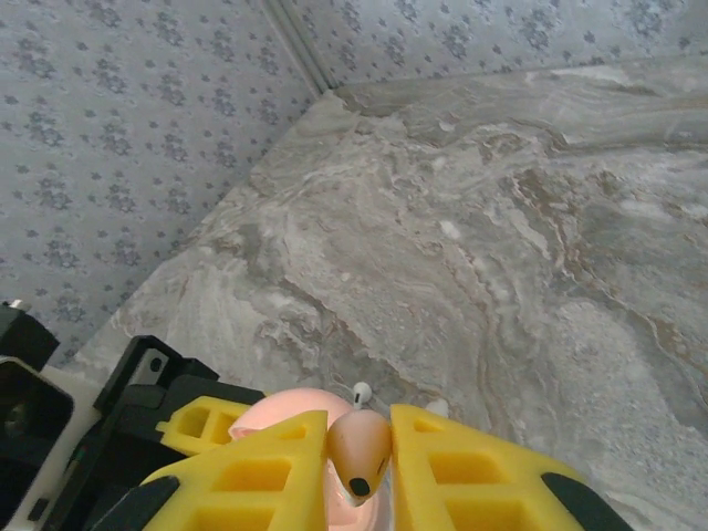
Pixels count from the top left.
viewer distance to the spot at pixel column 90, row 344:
24.2 inches.
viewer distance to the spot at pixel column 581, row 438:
9.9 inches.
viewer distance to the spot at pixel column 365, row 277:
16.9 inches.
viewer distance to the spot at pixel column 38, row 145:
22.7 inches.
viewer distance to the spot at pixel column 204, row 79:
27.6 inches.
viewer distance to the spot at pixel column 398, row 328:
14.5 inches.
